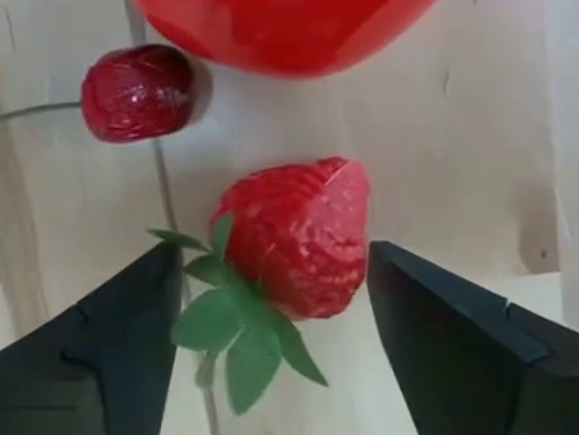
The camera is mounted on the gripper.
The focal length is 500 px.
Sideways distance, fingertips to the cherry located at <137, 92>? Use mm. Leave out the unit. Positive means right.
-30
